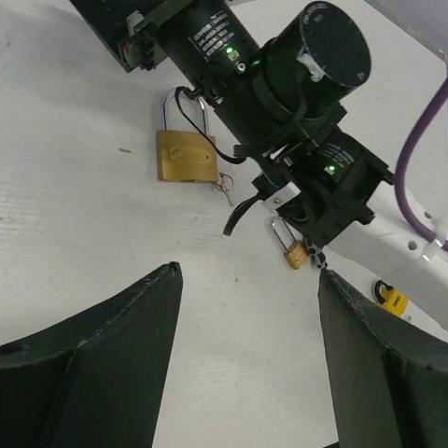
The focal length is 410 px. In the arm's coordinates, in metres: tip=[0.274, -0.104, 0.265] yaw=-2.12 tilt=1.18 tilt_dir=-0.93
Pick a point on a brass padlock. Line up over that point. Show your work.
Brass padlock: pixel (186, 151)
Spot straight below the gripper: (54, 279)
Error right in the image: about 0.111 m
Error up in the image: about 0.133 m
Image right, in the arm's axes = (cos(yaw), sin(yaw)) = (cos(-2.12), sin(-2.12)) = (-0.522, -0.853)
Image up, in the arm's axes = (-sin(yaw), cos(yaw)) = (0.853, -0.522)
Move = error right * image right + error up * image up = 0.111 * (-0.522, -0.853) + 0.133 * (0.853, -0.522) = (0.056, -0.164) m
Target = tip + move = (0.274, -0.104) + (0.056, -0.164) = (0.330, -0.268) m
Distance to move = sqrt(0.056^2 + (-0.164)^2) = 0.173 m
Lined up before moving (within 0.02 m)? 0.173 >= 0.02, so no
